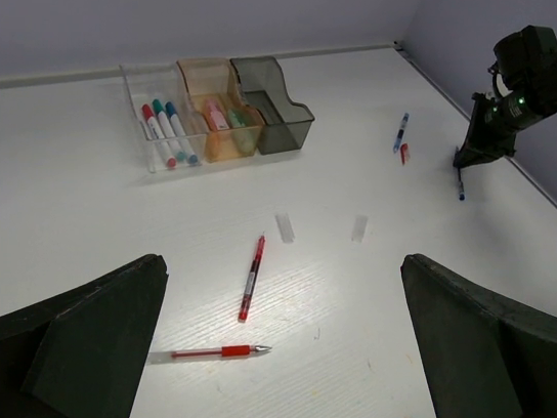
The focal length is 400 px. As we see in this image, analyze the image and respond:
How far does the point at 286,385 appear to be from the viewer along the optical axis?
416 millimetres

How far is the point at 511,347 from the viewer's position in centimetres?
7.3

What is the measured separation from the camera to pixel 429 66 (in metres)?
0.93

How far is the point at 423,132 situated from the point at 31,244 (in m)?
0.65

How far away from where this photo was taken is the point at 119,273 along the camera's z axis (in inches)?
4.80

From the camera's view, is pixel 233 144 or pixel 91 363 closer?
pixel 91 363

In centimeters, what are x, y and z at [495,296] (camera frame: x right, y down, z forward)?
(5.4, 2.2, 9.6)

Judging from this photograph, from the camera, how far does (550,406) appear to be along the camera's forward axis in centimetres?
6.1

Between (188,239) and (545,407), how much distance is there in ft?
1.51

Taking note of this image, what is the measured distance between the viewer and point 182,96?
607 mm

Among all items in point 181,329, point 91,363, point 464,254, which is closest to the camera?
point 91,363

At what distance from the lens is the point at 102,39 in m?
0.64

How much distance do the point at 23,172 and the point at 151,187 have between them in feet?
0.50

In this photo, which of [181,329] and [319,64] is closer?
[181,329]

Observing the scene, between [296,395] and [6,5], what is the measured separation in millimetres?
614

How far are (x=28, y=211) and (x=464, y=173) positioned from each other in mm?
667

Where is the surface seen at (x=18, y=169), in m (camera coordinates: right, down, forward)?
(-0.320, -0.048, 0.507)

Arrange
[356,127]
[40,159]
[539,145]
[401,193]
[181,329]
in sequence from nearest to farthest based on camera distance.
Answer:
1. [181,329]
2. [40,159]
3. [401,193]
4. [356,127]
5. [539,145]

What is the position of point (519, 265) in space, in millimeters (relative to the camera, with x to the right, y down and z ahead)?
(372, 88, 594)

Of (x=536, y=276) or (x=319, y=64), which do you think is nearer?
(x=536, y=276)

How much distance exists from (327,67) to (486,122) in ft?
1.12

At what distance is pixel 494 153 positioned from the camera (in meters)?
0.62

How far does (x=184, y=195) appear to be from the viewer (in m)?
0.54
